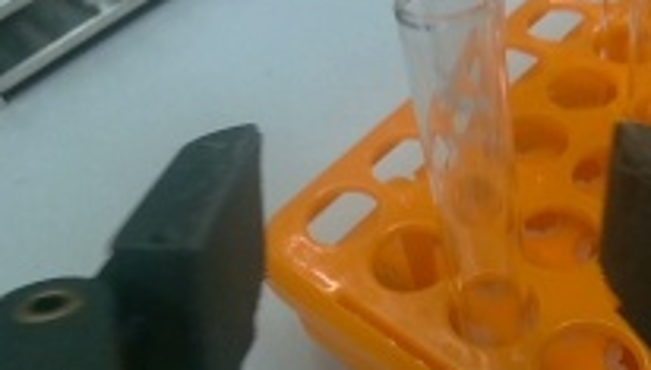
The spot at pixel (225, 90) is how far from the camera?
A) 305 millimetres B) 202 millimetres
A
Range to the spot at pixel (61, 39)?
A) 929 millimetres B) 570 millimetres C) 1516 millimetres D) 349 millimetres
D
I'm trying to figure out how much farther back the spot at pixel (14, 93) is than the spot at pixel (523, 102). Any idea?
A) 102 millimetres B) 172 millimetres
B
What depth would a depth sensor at the camera report for the spot at pixel (630, 213)?
A) 54 millimetres B) 21 millimetres C) 87 millimetres D) 33 millimetres
C
